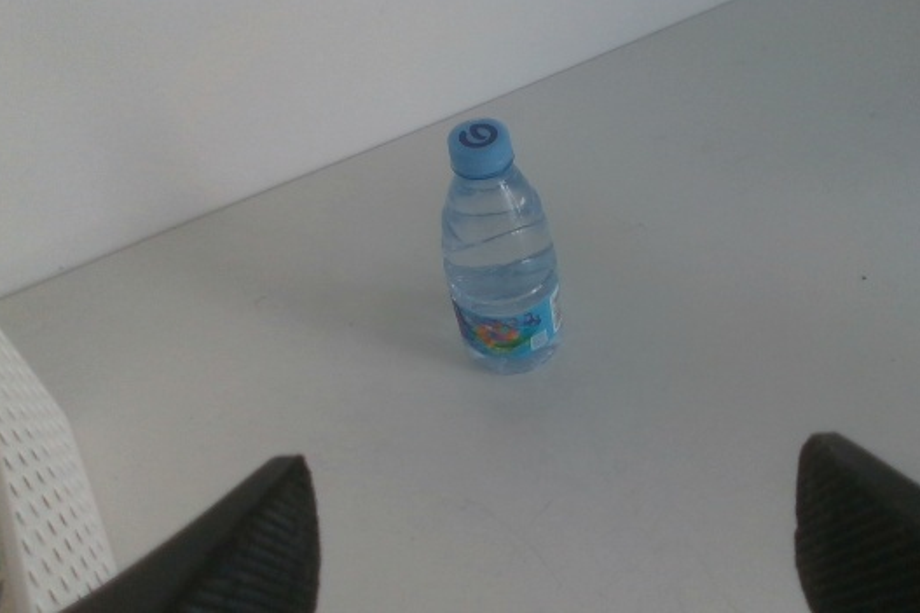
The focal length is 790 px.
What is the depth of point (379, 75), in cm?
62.6
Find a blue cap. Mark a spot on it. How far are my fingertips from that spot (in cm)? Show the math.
Where the fingertips would meet: pixel (571, 492), depth ~ 11.9 cm
Blue cap: pixel (479, 142), depth ~ 38.5 cm
Forward = object depth - fingertip depth = 38.5 - 11.9 = 26.6 cm
Right of the fingertips ~ -3.7 cm
Down from the fingertips ~ -10.7 cm
Distance = sqrt(forward**2 + right**2 + down**2) = sqrt(26.6**2 + (-3.7)**2 + (-10.7)**2) = 28.9 cm
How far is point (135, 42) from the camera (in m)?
0.52
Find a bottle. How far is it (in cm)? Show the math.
Position in the image: (498, 248)
Edges: (443, 258), (549, 234)
Size in pixels = sqrt((549 - 443)**2 + (258 - 234)**2) = 109 px
Physical size ~ 6.1 cm
Distance from the camera = focal length * physical size / size in pixels = 790 * 6.1 / 109 = 44.2 cm
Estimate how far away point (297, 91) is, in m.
0.60
